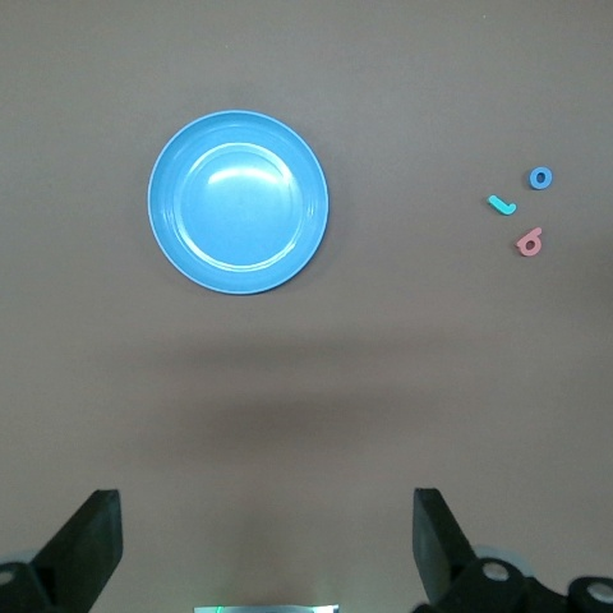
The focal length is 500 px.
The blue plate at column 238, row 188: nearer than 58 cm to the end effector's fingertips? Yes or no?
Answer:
Yes
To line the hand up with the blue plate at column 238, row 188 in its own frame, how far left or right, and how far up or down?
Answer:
6.1 cm to the left, then 16.7 cm up
